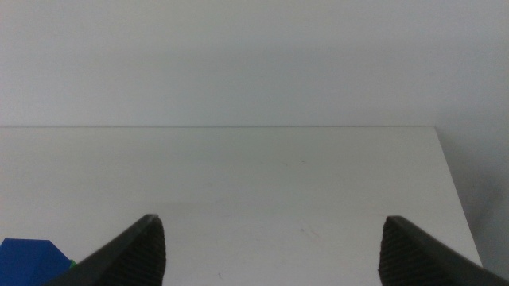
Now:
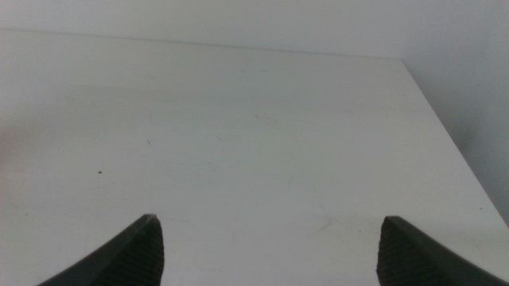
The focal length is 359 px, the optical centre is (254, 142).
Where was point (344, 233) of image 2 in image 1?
out of view
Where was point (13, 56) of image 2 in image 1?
[93, 170]
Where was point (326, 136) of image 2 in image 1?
[362, 253]
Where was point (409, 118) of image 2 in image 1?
[436, 222]
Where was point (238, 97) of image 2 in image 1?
[283, 205]
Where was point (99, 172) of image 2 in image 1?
out of view
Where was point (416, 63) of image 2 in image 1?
[448, 128]
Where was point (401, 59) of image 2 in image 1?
[433, 126]
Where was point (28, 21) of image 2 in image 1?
[94, 122]
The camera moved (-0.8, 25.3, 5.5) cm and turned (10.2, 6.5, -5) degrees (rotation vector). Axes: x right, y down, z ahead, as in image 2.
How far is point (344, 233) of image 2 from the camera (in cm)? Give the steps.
Same point in image 1: out of view, so can't triangulate
Depth by eye ~ 30.0 cm
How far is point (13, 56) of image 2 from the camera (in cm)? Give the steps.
Same point in image 1: (93, 170)
Lens distortion: small
Without the rotation = (93, 170) rotated by (-10.2, -6.5, 5) degrees = (31, 222)
Parallax in y = 222 - 56 = 166 px
Pixels from centre = 222 - 142 = 80 px
Depth = (focal length * move down - pixels from centre * move ahead) / parallax = (359 * 25.3 - 80 * 5.5) / 166 = (9082.7 - 440) / 166 = 8642.7 / 166 = 52.1 cm
